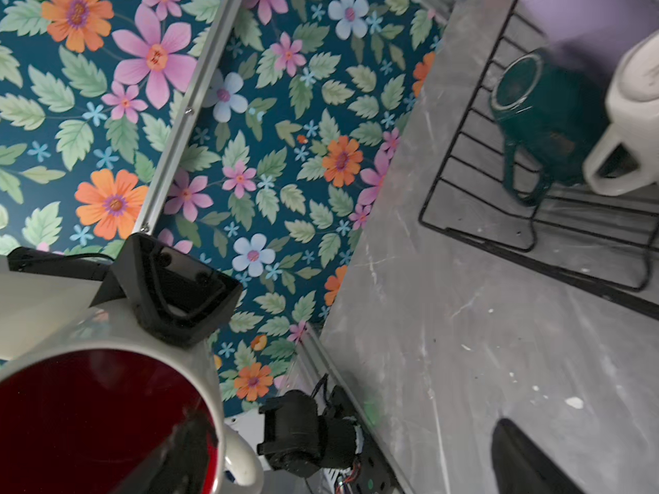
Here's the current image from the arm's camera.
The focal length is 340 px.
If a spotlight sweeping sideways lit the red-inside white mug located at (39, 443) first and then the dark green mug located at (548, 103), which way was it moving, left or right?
right
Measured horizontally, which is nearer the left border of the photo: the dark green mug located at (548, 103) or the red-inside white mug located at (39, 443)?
the red-inside white mug
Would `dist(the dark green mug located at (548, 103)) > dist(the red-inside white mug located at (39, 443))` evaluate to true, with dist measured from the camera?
yes
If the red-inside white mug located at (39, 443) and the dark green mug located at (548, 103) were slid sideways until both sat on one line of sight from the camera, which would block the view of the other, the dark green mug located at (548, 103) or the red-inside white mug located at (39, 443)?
the red-inside white mug
